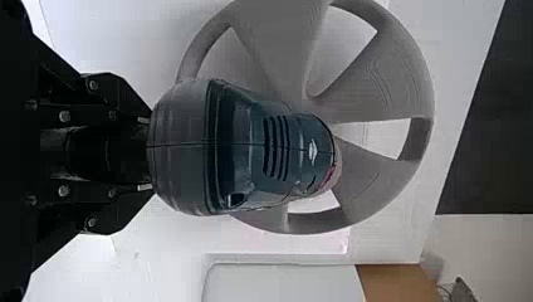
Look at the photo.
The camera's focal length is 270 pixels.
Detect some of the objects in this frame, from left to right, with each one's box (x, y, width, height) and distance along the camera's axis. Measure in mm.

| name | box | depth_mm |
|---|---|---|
| gray plastic wheel | [177, 0, 257, 234] | 260 |
| brown cardboard box | [357, 264, 84, 38] | 1216 |

